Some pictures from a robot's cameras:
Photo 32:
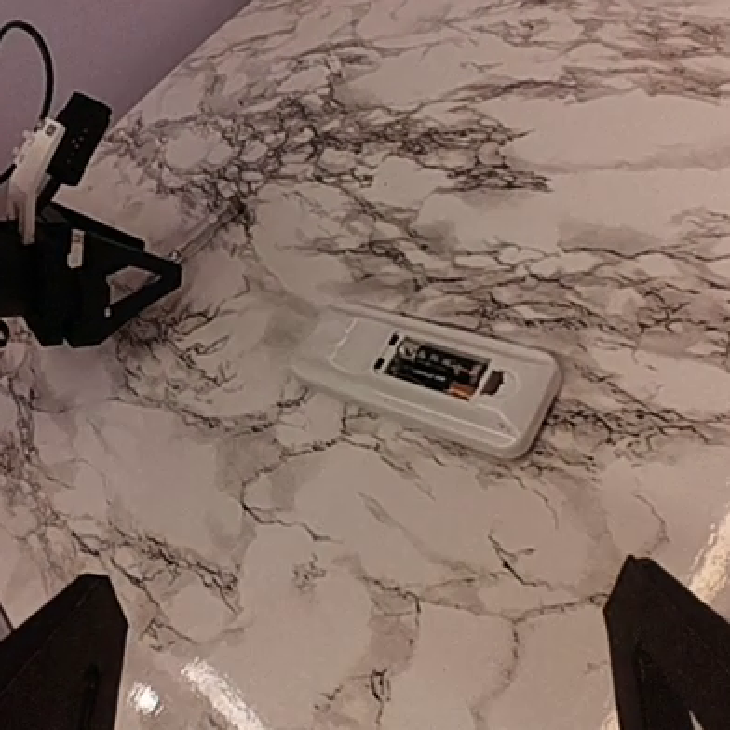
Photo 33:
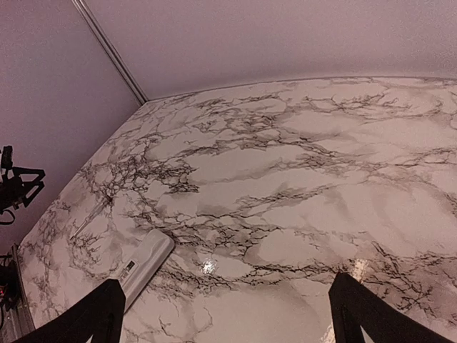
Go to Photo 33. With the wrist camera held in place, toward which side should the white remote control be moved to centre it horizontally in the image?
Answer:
right
